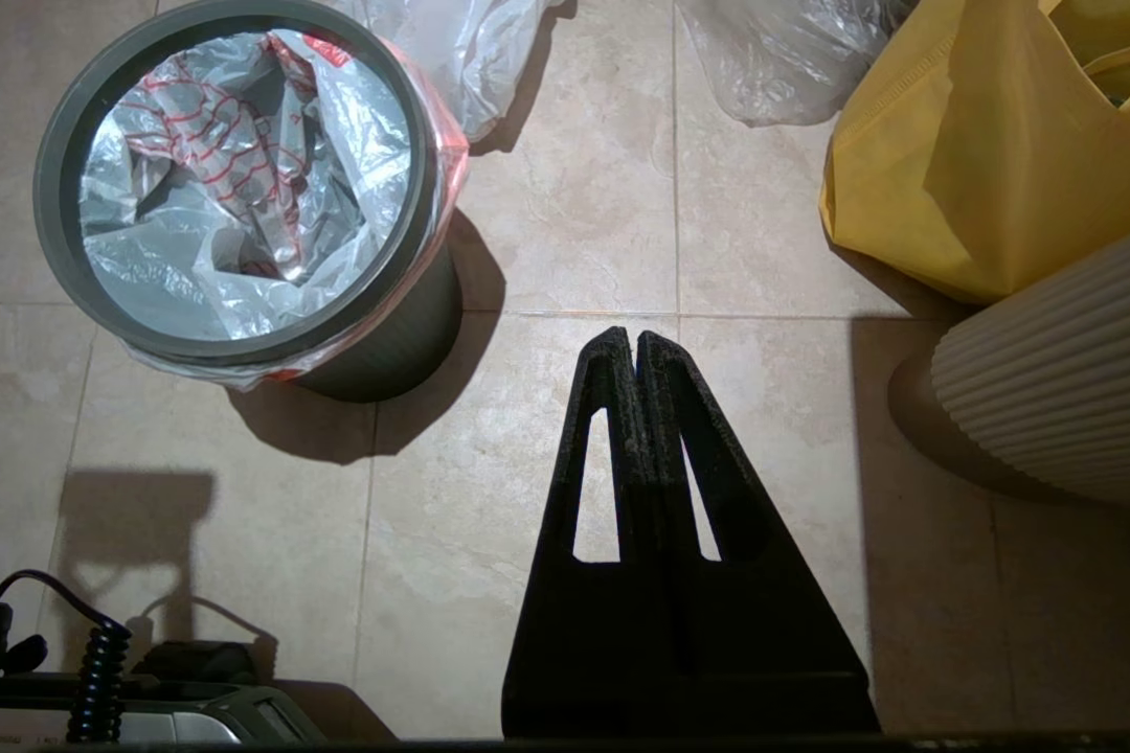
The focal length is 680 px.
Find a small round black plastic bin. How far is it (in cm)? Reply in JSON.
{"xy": [385, 364], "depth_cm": 57.6}
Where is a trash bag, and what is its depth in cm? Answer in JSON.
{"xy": [785, 50], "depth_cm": 68.5}
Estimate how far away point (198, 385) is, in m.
0.685
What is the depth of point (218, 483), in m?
0.661
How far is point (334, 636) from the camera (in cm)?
63.0
